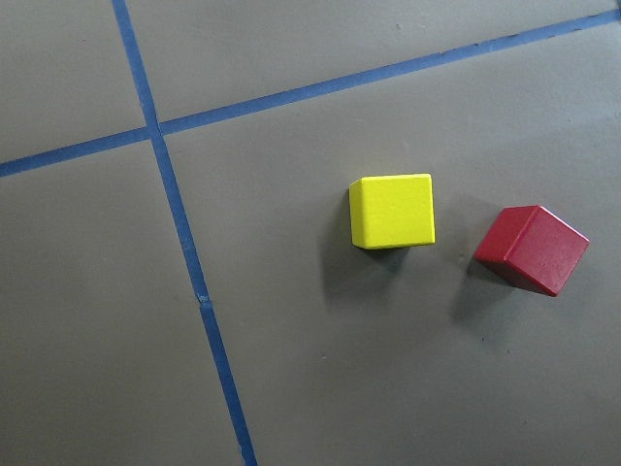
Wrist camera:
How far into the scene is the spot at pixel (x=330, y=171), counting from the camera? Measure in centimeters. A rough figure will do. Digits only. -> 36
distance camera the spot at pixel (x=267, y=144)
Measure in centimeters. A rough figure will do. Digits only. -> 35
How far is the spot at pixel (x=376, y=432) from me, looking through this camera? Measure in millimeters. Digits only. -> 358
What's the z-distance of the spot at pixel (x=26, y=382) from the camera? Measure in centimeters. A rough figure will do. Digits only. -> 33
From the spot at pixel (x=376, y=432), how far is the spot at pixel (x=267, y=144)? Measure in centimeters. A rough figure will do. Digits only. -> 24
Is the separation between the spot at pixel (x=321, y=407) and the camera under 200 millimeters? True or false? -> False.
